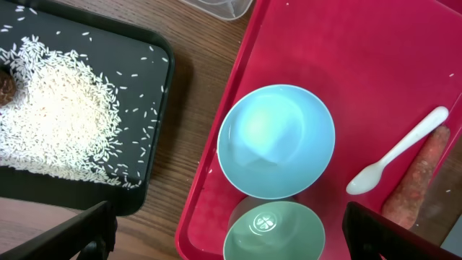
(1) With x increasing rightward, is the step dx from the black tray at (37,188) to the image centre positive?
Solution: yes
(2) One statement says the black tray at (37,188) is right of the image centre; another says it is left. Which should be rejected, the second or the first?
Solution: the first
